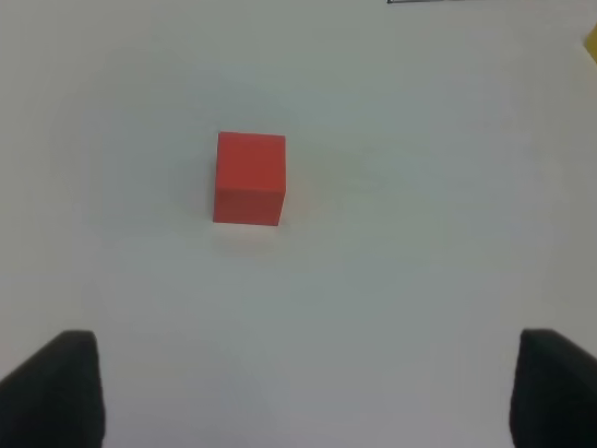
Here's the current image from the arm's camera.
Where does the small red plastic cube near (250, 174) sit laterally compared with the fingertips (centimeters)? left by 2.8 centimeters
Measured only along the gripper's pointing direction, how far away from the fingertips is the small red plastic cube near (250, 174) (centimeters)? 24.5 centimeters
